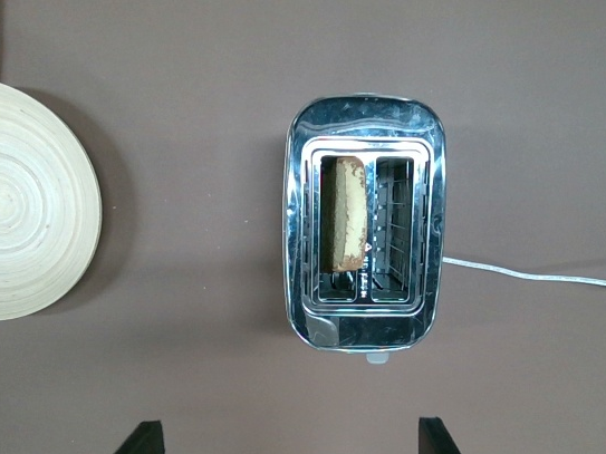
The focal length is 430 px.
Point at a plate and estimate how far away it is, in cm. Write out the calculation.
Position in the image: (31, 205)
Endpoints: (31, 97), (31, 312)
Span in the image = 312 - 97 = 215 px
Physical span ≈ 27.3 cm
Distance from the camera = focal length × physical span / span in the image = 430 × 27.3 / 215 = 54.6 cm
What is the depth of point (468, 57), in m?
0.554
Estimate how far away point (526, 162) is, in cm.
57.7
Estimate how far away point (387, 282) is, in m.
0.485
